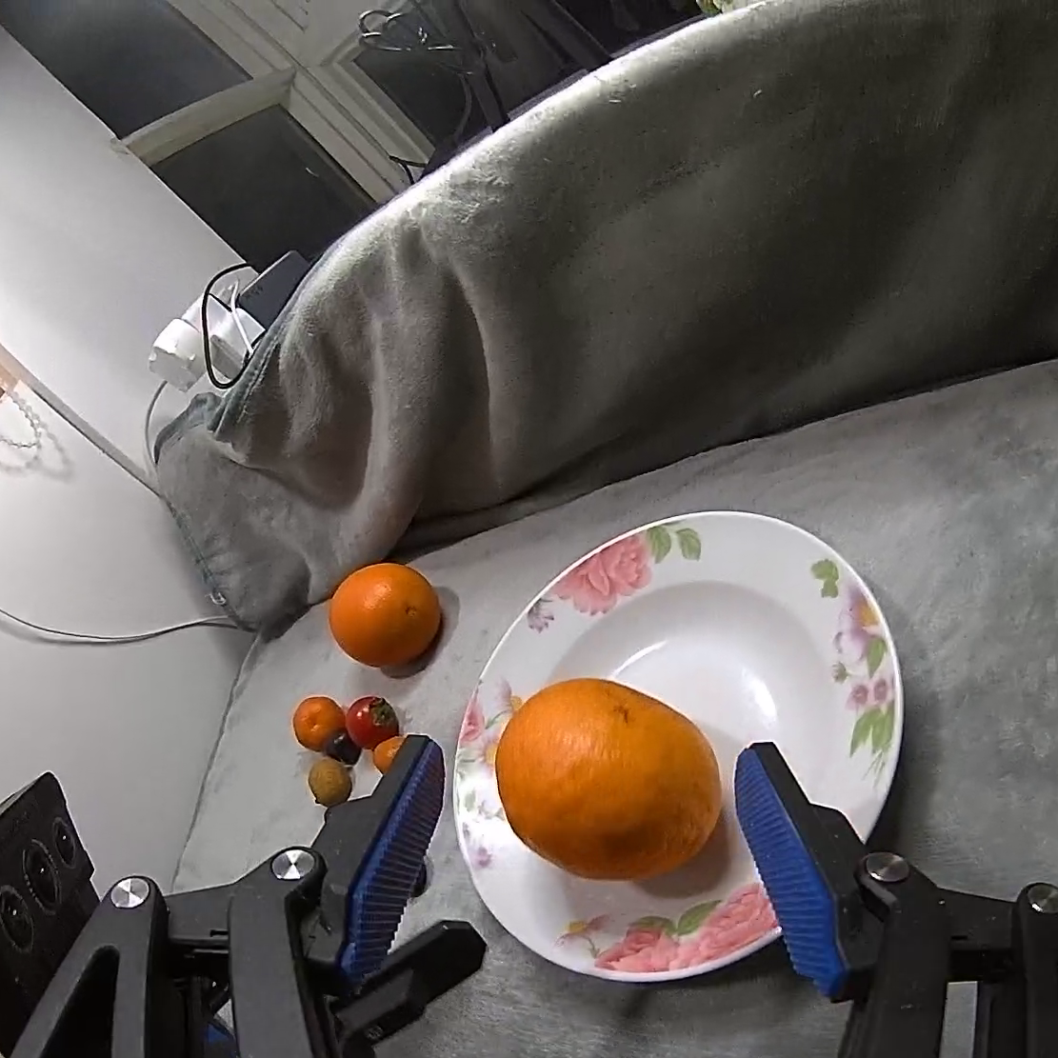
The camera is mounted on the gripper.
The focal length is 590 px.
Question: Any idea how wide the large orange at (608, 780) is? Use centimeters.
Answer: 6.9 centimeters or so.

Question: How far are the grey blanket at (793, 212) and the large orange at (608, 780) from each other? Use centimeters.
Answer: I get 22.2 centimeters.

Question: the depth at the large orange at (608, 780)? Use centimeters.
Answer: About 15.0 centimeters.

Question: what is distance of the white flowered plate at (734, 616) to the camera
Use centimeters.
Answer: Depth: 22.6 centimeters.

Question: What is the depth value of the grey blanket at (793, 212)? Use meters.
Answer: It's 0.188 meters away.

